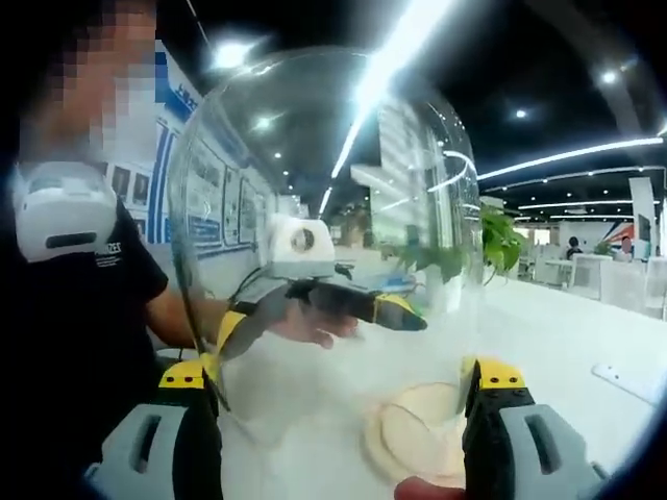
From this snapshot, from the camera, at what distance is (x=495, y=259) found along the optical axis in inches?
15.88

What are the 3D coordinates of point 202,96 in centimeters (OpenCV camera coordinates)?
(-160.8, -184.7, 164.2)

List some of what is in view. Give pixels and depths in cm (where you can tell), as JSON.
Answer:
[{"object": "green plant", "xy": [500, 245], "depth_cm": 41.1}, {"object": "table", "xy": [563, 333]}, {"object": "dark shirt", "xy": [73, 344]}, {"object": "cover", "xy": [323, 229]}]

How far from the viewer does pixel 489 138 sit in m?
2.563

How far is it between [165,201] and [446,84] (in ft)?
10.652

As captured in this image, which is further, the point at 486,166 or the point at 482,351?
the point at 486,166

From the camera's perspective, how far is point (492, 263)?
408mm

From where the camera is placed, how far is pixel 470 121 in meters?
2.367

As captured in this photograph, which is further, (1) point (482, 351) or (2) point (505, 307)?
(2) point (505, 307)

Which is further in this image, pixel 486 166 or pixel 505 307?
pixel 486 166

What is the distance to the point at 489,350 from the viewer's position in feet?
0.996

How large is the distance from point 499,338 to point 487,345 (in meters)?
0.054

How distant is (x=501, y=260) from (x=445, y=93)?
108.44 inches

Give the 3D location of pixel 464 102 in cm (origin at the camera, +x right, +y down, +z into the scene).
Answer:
(159.9, -201.9, 203.3)

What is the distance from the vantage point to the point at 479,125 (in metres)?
2.374

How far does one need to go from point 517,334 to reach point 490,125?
3378 mm

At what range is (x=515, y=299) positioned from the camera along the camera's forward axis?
1.936ft

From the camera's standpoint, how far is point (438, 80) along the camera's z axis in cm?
181.1
